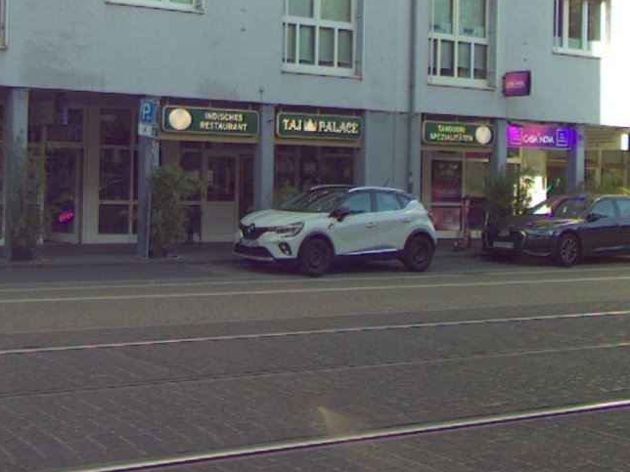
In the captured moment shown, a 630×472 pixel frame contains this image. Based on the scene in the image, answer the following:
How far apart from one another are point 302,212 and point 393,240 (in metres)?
2.28

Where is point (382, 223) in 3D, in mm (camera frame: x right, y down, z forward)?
(1189, -242, 19168)

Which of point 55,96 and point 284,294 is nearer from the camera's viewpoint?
point 284,294

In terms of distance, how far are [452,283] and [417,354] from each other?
23.6ft

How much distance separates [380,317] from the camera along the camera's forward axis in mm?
9987

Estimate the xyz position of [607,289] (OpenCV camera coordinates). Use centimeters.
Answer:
(396, 69, 1489)

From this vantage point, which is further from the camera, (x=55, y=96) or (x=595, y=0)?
(x=595, y=0)

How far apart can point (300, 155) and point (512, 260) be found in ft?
19.3

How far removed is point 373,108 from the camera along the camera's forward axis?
73.2ft

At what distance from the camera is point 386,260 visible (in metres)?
20.2

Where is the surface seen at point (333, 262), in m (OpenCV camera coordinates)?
(0.28, 0.48, 19.11)

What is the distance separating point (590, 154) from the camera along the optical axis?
3204 cm

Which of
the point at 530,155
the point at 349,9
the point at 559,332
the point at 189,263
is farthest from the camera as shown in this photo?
the point at 530,155

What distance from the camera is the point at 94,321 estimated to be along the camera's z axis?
866 cm

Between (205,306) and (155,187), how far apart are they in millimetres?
7602

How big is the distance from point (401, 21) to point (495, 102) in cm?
345

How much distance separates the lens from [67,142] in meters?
21.0

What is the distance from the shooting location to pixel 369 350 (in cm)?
814

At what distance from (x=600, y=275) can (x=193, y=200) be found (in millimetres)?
9055

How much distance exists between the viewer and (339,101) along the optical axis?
71.5 ft

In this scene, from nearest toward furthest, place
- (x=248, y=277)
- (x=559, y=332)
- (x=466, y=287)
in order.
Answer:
1. (x=559, y=332)
2. (x=466, y=287)
3. (x=248, y=277)

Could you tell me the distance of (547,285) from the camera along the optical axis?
1546 cm

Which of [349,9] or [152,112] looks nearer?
[152,112]
